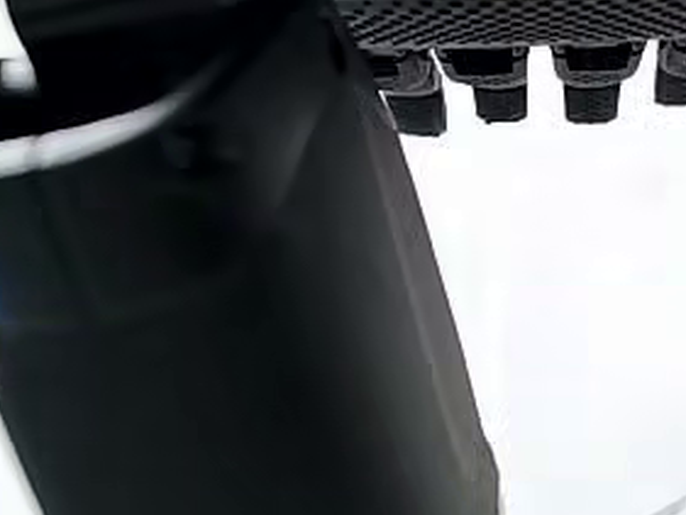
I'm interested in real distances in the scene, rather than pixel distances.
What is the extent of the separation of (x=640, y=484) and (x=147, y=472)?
57.2cm

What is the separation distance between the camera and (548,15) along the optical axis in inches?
3.15

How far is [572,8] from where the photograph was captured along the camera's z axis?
76 mm

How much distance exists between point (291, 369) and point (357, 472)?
0.037 feet

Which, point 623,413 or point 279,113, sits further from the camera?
point 623,413

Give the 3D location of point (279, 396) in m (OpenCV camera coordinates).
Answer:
(-0.004, 0.010, 0.056)

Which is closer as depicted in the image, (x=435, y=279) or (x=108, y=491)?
(x=108, y=491)

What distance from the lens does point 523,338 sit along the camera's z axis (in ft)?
2.059

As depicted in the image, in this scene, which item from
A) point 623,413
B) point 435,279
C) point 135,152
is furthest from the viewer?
point 623,413

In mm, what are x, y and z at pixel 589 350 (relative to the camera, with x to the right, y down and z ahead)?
(205, 79, 597)

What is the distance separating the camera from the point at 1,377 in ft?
0.189

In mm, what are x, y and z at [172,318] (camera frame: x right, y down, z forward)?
(-11, 4, 53)

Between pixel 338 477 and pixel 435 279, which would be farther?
pixel 435 279

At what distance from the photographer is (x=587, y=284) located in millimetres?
614

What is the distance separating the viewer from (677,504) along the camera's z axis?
20.86 inches

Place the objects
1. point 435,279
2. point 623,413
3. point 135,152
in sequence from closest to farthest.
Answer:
point 135,152
point 435,279
point 623,413

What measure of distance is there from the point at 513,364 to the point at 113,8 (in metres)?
0.601

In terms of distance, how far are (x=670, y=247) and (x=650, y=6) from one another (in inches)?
22.46

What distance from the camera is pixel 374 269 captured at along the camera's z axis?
0.201 ft

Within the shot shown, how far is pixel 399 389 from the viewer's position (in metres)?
0.064

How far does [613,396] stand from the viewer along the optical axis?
22.70 inches

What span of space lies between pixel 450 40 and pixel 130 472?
59mm
